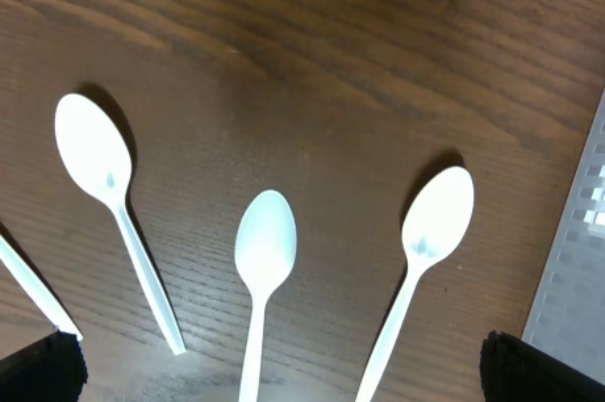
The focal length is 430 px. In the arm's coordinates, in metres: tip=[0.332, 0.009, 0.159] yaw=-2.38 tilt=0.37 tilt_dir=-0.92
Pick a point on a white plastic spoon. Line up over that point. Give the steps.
White plastic spoon: pixel (266, 239)
Spot straight below the gripper: (262, 238)
Error right in the image ≈ 0.002 m
Error up in the image ≈ -0.002 m
Image right, in the arm's axes = (cos(yaw), sin(yaw)) = (cos(-2.38), sin(-2.38)) = (-0.724, -0.690)
Image up, in the arm's axes = (-sin(yaw), cos(yaw)) = (0.690, -0.724)
Move = error right × image right + error up × image up = 0.002 × (-0.724, -0.690) + (-0.002) × (0.690, -0.724) = (-0.003, 0.000) m
Target = tip + move = (0.332, 0.009) + (-0.003, 0.000) = (0.329, 0.009) m
Length of the move = √((-0.003)² + 0.000²) = 0.003 m
Lined up before the move (within 0.02 m)? 0.003 < 0.02, so yes
